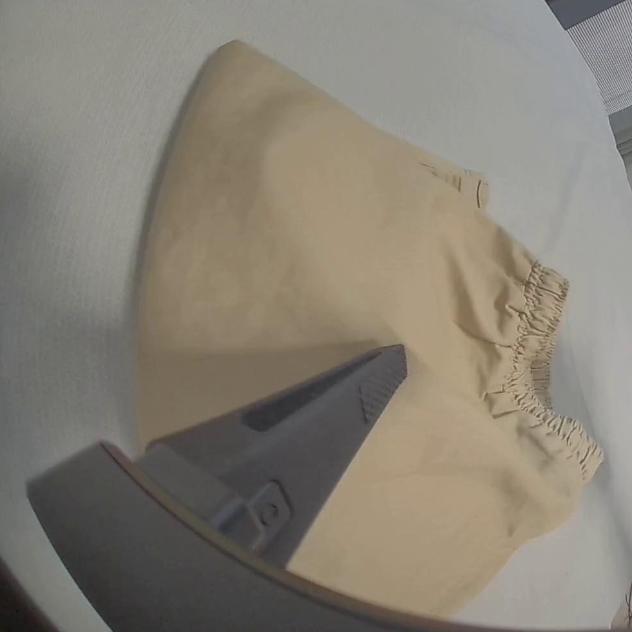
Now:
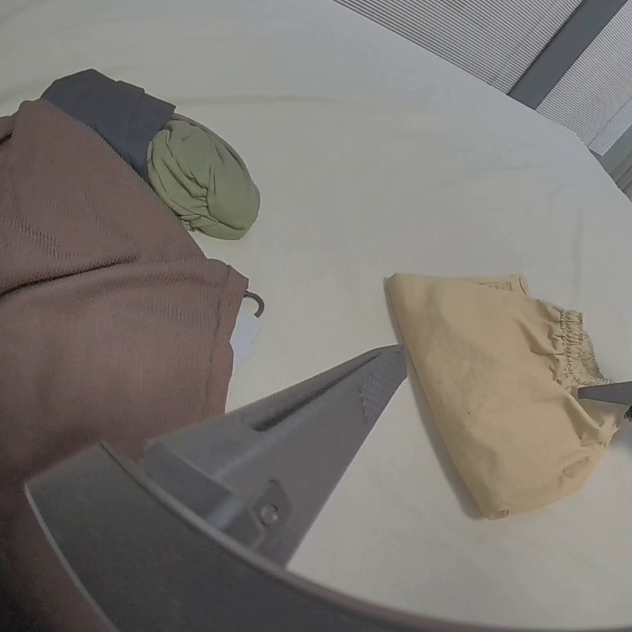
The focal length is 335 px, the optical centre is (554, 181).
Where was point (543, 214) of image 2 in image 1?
[541, 124]
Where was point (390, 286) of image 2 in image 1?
[214, 58]
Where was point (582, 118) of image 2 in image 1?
[606, 67]
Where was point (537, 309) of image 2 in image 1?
[494, 245]
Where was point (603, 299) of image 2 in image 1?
[579, 267]
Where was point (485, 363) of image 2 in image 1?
[319, 330]
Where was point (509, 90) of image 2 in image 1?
[544, 1]
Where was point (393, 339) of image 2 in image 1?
[142, 173]
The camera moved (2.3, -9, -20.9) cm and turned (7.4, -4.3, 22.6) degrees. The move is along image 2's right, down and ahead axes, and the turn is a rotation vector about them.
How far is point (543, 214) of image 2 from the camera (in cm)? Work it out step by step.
Match in image 1: (541, 124)
Lens distortion: small
Without the rotation = (541, 124) rotated by (-7.4, 4.3, -22.6) degrees = (553, 171)
Shift in y = 171 - 214 = -43 px
Pixels from centre = 171 - 181 = -10 px
Depth = (focal length × move down - pixels from centre × move ahead) / shift = (335 × (-9) - (-10) × (-20.9)) / (-43) = (-3015 - 209) / (-43) = -3224 / (-43) = 75.0 cm
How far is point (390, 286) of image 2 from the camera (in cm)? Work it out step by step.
Match in image 1: (214, 58)
Lens distortion: too large to triangulate
Depth by eye ≈ 32.4 cm
